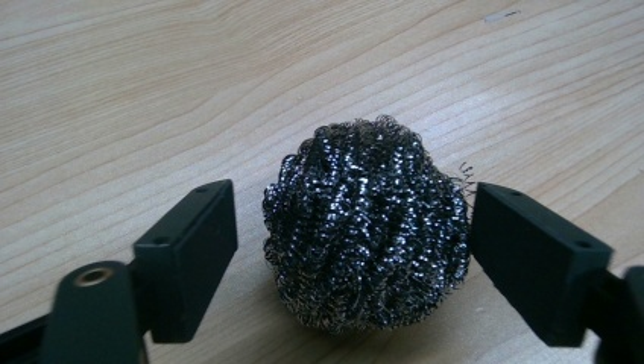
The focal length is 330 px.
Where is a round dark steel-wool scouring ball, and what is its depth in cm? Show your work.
Position in the image: (368, 252)
Edge pixels: (270, 234), (467, 214)
Span in pixels = sqrt((467 - 270)^2 + (234 - 214)^2) = 198 px
Physical span: about 4.8 cm
Distance = focal length * physical span / span in pixels = 330 * 4.8 / 198 = 8.0 cm
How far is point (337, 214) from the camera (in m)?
0.074
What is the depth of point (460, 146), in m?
0.138
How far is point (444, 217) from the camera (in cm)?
7.7
